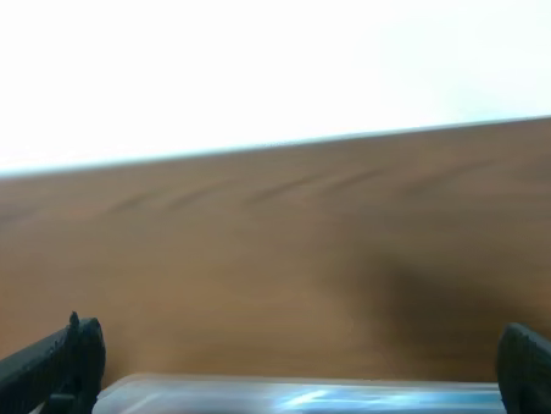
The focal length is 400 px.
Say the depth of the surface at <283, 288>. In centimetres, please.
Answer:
~42.4 cm.
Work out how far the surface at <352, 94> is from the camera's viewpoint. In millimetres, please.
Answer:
~469 mm.
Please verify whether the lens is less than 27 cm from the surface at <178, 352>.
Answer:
No.
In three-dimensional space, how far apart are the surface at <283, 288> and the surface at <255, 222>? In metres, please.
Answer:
~0.101 m.
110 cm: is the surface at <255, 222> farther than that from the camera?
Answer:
No.
